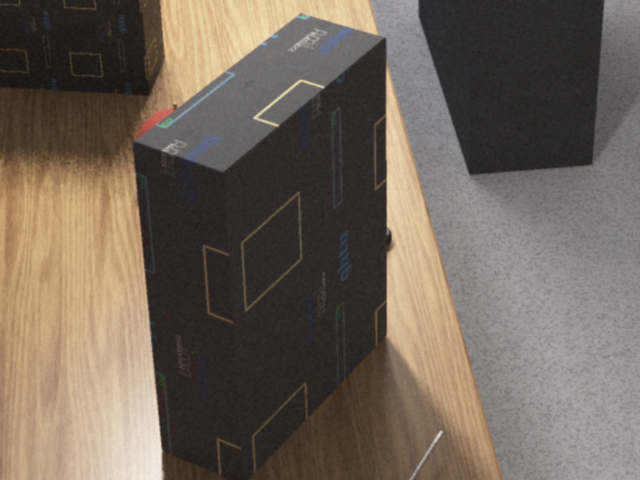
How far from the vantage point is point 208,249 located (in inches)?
39.04

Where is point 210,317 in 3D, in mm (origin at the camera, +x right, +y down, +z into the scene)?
(-59, 42, 1019)

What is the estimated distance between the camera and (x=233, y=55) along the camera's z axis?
1.480m

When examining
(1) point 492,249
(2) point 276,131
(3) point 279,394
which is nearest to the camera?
(2) point 276,131

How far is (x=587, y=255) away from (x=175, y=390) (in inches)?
67.90

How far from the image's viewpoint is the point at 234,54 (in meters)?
1.481

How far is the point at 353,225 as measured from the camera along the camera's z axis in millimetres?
1101

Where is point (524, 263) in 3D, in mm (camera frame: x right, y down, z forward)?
(294, 34, 2716)

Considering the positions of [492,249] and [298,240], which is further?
[492,249]

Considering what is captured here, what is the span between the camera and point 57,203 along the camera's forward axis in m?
1.318

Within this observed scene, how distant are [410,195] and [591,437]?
45.83 inches

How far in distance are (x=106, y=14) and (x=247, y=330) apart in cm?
44.3

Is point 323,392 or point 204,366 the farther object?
point 323,392

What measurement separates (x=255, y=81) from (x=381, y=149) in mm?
108

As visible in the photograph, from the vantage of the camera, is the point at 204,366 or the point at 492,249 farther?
the point at 492,249

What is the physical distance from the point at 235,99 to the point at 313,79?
46 millimetres

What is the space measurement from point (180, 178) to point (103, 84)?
474 mm

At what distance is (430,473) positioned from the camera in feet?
3.563

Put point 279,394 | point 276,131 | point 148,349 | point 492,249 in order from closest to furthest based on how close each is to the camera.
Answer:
point 276,131 < point 279,394 < point 148,349 < point 492,249

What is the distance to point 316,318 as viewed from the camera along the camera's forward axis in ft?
3.596

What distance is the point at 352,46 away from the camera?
1056 millimetres

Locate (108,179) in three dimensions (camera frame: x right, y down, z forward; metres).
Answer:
(-0.150, -0.043, 1.341)

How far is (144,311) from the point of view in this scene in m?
1.216
